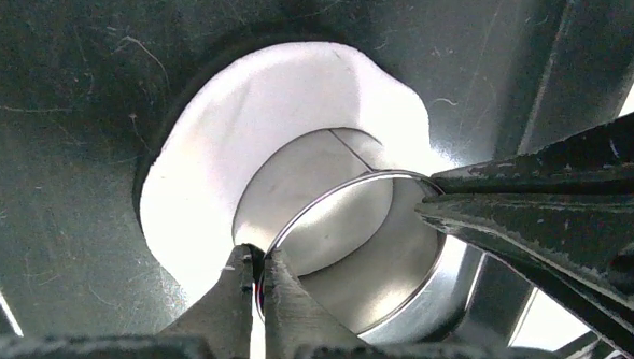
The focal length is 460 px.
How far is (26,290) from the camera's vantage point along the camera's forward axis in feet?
0.45

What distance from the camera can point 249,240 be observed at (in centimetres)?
14.4

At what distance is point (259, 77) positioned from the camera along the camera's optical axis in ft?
0.43

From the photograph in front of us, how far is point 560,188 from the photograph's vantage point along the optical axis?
4.22 inches

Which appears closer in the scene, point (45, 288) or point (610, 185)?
point (610, 185)

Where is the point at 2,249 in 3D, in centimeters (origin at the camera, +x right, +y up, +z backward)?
(-9.3, -2.1, -12.6)

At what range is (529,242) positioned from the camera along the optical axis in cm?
10.5

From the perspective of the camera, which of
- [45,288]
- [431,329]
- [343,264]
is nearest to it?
[45,288]

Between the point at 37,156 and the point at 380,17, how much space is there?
0.354ft

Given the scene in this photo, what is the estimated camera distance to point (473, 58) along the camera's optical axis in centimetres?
17.4

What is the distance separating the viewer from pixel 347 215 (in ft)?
0.57

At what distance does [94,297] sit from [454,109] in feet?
0.49

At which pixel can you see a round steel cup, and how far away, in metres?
(365, 260), 0.177 metres

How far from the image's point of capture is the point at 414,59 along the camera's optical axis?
0.16 metres

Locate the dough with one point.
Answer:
(236,131)

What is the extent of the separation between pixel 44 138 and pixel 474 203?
11.5 cm

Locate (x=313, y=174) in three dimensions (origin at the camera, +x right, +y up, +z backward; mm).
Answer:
(-1, 1, -136)

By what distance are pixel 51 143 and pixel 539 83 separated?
0.595ft

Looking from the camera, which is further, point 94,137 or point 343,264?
point 343,264
